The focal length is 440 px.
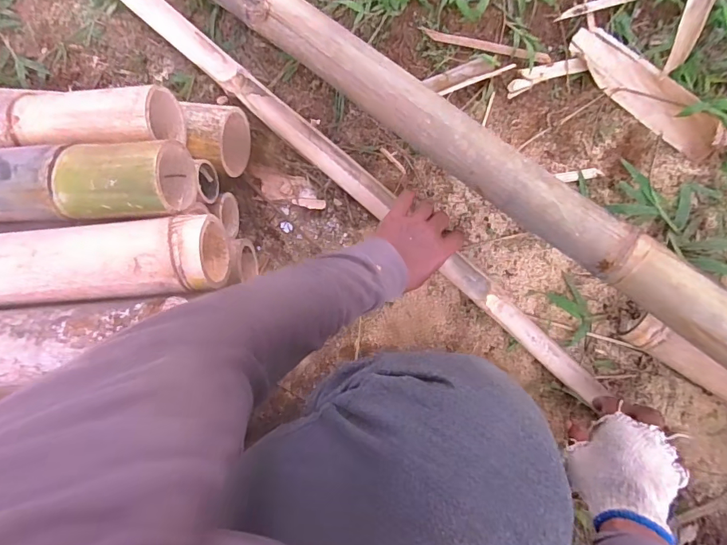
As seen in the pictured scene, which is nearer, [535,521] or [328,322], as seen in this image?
[535,521]

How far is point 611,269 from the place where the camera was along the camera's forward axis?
450mm

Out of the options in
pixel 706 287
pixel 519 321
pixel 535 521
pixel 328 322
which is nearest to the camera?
pixel 535 521

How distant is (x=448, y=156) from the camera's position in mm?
494

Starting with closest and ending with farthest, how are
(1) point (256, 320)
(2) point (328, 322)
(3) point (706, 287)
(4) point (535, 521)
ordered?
(4) point (535, 521) < (1) point (256, 320) < (2) point (328, 322) < (3) point (706, 287)

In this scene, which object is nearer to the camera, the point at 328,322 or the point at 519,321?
the point at 328,322

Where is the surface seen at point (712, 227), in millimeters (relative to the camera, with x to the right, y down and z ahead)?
(455, -59, 573)

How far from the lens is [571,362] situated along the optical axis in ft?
1.873

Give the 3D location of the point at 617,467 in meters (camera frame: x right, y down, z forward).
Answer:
(0.260, 0.200, 0.453)

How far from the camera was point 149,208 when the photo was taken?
1.388 ft

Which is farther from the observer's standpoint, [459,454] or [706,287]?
[706,287]

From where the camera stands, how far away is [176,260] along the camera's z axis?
40.2cm

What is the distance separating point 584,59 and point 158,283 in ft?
1.970

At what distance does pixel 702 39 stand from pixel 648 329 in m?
0.389

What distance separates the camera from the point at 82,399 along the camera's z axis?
18.5cm

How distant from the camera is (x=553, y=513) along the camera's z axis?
204 mm

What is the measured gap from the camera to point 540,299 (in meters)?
0.589

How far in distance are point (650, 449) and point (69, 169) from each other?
0.659 meters

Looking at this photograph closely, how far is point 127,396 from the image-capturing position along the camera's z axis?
19.4cm

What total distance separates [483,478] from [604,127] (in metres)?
0.562

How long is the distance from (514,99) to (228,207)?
16.62 inches

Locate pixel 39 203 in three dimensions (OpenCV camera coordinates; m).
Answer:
(-0.322, -0.069, 0.431)

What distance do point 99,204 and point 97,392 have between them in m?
0.307
